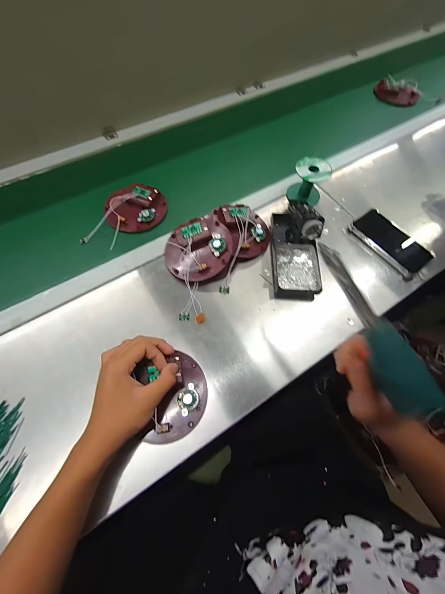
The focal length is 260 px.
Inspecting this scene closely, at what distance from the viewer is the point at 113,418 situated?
29.8cm

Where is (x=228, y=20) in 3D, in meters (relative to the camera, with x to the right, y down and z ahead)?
(0.026, -1.109, 1.002)

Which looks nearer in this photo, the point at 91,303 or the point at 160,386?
the point at 160,386

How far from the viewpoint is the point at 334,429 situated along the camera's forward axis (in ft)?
1.762

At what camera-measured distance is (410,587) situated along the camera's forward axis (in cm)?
18.2

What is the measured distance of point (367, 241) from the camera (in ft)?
1.620

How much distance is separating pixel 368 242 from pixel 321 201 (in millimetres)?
133

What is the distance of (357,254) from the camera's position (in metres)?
0.493

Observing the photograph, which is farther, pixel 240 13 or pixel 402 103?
pixel 240 13

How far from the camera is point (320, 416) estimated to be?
0.552 metres

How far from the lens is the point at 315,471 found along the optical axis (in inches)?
20.55

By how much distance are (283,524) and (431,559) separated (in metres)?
0.373

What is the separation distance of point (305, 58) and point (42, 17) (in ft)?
3.183

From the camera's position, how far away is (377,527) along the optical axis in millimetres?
233

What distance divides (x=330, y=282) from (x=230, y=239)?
0.697 feet

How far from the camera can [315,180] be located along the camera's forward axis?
497 mm

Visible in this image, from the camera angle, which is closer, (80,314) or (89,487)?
(89,487)

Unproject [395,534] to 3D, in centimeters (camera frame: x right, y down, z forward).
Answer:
(14.2, 19.4, 22.1)

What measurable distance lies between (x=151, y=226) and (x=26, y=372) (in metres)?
0.318

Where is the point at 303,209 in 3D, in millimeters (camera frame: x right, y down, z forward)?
(126, -138, 401)

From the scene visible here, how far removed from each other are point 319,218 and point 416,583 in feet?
1.197

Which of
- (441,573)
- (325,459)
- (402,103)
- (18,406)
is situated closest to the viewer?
(441,573)

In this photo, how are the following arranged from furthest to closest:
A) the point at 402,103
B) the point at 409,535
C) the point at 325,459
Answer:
the point at 402,103, the point at 325,459, the point at 409,535
